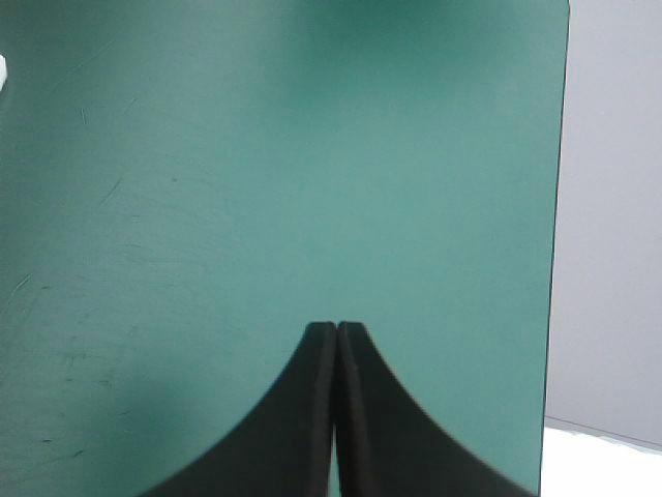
Is the surface at (266, 439) more remote from the camera than the surface at (307, 142)?
Answer: No.
Is the surface at (524, 337) more remote from the camera than the surface at (206, 175)?
Answer: Yes.
Is the surface at (430, 395) more remote from the camera than the surface at (513, 253)?
Answer: No.
distance from camera to the surface at (454, 385) in cm? Leave out the unit.
Answer: 40.6
